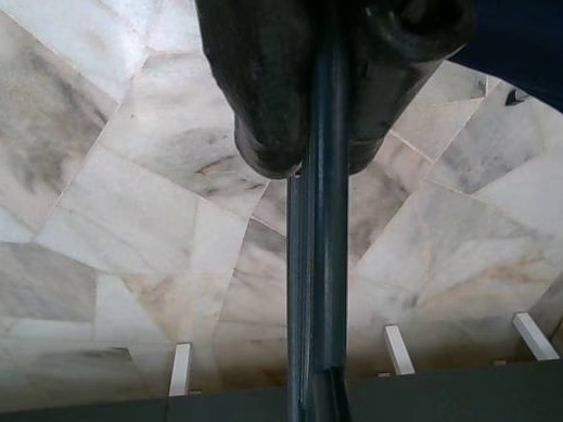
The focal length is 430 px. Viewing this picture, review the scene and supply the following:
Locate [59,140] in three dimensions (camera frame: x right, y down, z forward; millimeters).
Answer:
(-423, -135, 843)

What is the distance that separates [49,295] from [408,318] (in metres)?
0.957

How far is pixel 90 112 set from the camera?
81.6 cm

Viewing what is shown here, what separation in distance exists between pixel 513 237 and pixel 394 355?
44.4 centimetres

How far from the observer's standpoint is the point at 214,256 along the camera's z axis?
104.7 centimetres

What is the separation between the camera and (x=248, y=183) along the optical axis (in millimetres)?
936

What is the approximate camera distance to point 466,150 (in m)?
0.934

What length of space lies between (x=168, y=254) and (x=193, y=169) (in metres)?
0.239

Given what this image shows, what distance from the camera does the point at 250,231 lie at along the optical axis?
3.318 feet

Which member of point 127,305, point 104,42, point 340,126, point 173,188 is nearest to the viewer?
point 340,126

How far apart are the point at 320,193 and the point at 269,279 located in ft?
3.477

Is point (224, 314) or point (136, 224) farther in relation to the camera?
point (224, 314)

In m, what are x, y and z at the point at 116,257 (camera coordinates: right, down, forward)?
(-0.379, 0.107, 1.022)

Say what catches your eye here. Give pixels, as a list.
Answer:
- thin hanger bar (312, 296)

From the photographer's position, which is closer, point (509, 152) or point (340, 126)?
point (340, 126)

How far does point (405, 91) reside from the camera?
6.9cm

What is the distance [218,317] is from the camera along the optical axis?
1.178 m

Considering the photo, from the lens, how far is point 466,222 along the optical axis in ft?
3.479
